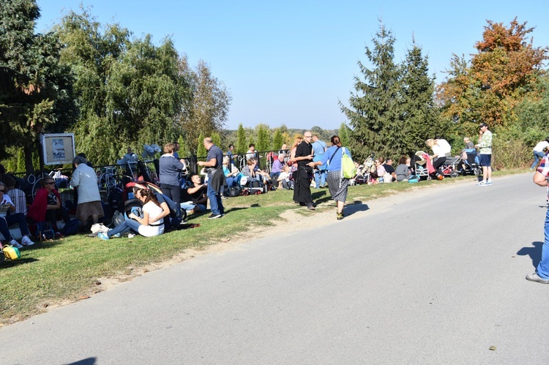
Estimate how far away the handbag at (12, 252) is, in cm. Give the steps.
Opposite edges: (1, 252), (20, 252)
Real size ≈ 28.8 cm
Size in the image = 20 − 1 = 19 px
Focal length ≈ 530 px
Distance = focal length × real size ÷ size in the image = 530 × 28.8 ÷ 19 = 803.4 cm
